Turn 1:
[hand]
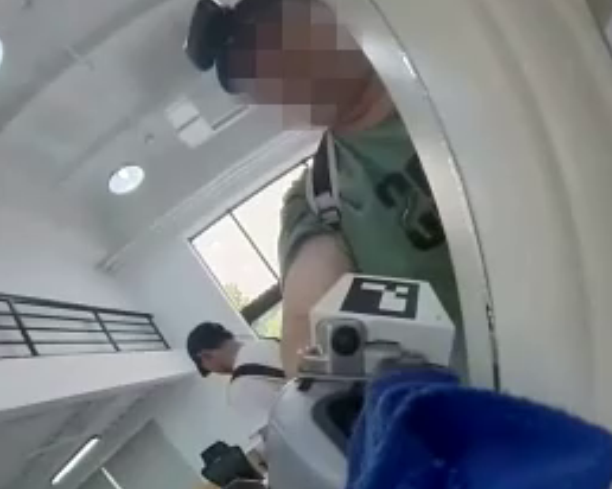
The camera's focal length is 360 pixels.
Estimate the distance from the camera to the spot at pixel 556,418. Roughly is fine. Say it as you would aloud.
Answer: Sixty-four millimetres
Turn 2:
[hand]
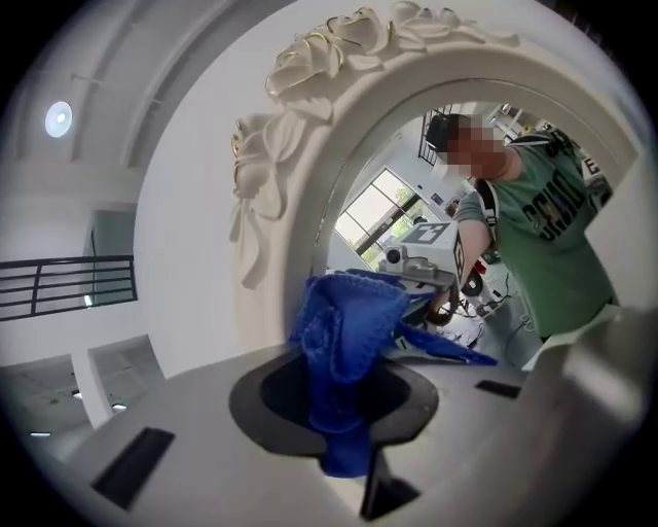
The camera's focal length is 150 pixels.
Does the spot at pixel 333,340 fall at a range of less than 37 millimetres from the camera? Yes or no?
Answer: No
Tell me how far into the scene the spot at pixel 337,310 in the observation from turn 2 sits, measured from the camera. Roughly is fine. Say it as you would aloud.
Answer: Ninety millimetres
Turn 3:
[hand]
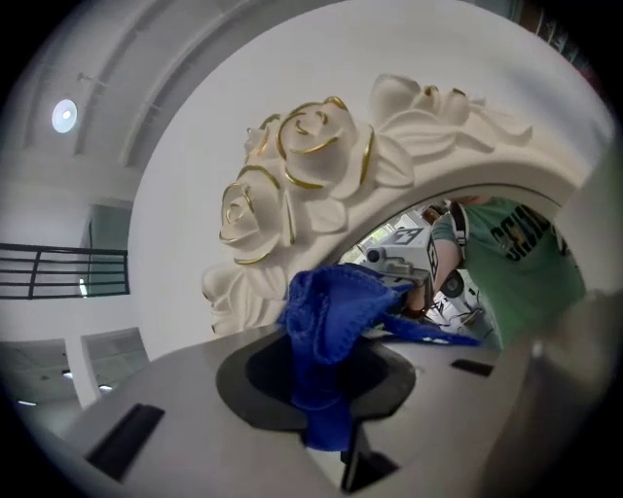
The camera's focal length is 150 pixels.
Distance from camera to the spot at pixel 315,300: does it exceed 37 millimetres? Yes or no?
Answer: Yes
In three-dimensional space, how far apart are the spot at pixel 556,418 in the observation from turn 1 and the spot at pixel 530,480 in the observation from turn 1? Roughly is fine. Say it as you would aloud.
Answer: Eighteen millimetres
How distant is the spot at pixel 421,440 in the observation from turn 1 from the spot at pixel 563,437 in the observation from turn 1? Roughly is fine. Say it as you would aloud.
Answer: Thirty-seven millimetres
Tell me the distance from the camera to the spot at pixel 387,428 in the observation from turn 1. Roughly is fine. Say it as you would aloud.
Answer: Eighty-two millimetres
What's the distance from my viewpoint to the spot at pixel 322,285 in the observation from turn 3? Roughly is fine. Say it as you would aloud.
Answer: Ninety-five millimetres
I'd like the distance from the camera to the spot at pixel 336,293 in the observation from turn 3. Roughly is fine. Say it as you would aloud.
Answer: Ninety-two millimetres
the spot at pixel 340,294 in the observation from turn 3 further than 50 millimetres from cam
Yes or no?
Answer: Yes
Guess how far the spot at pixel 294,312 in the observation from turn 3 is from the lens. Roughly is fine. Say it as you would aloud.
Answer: Eighty-nine millimetres
